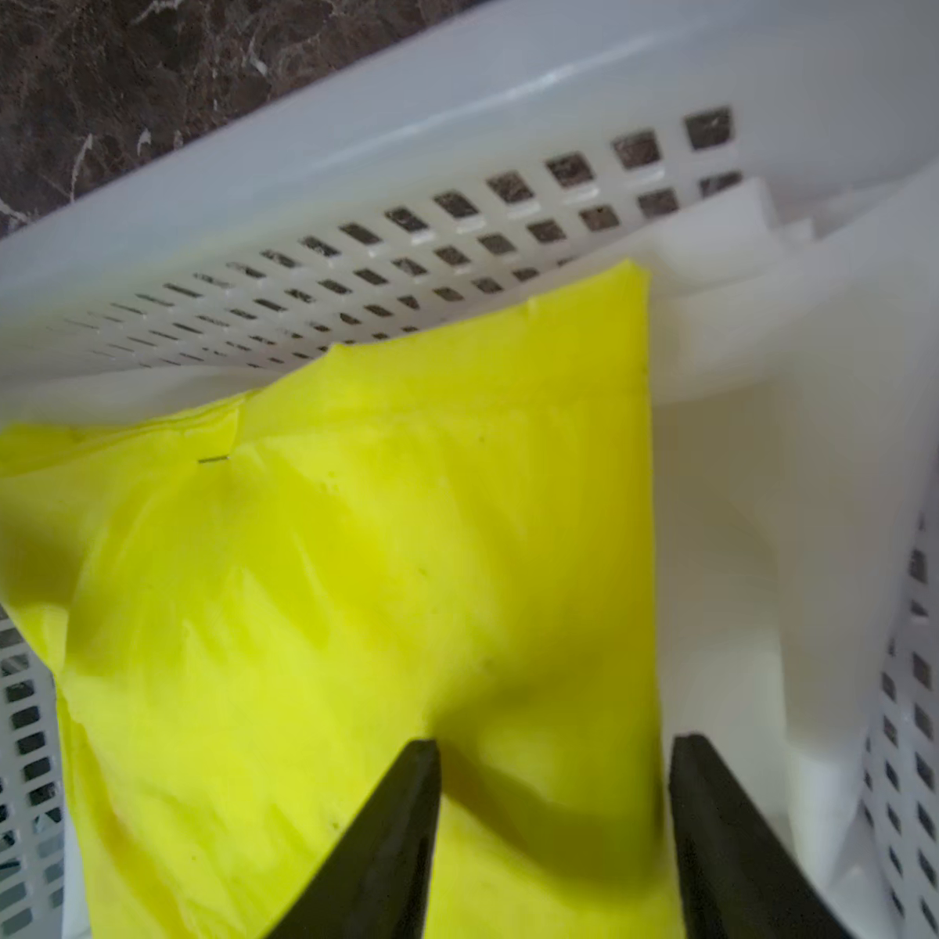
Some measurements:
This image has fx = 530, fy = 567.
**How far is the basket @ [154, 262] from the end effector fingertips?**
119 millimetres.

